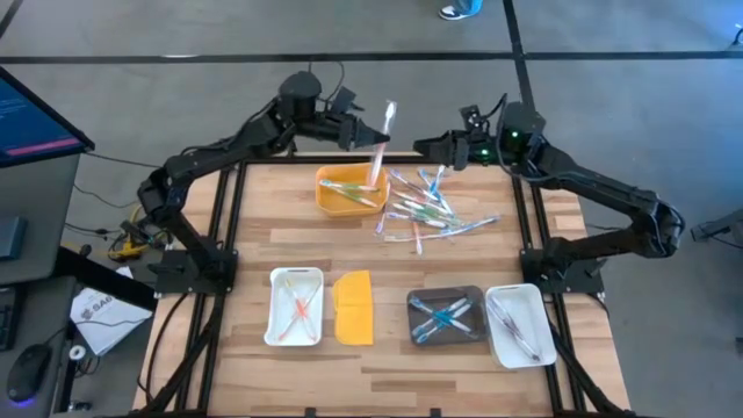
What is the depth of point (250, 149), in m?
0.713
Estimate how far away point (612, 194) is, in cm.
65.1
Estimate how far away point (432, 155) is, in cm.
70.7
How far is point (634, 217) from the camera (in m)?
0.655
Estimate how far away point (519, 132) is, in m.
0.633
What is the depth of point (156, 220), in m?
0.692
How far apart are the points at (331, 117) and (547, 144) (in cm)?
42.3
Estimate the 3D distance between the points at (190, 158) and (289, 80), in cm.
23.1
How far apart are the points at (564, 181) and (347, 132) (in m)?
0.408
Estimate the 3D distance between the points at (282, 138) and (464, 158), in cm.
34.7
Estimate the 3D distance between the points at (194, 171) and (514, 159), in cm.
59.6
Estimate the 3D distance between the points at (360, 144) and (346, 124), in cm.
8.6
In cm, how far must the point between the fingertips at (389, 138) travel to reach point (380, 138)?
2.2
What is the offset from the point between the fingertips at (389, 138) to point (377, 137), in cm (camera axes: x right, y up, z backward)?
-2.5, 0.0, 1.2
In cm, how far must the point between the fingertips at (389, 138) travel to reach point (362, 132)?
5.9
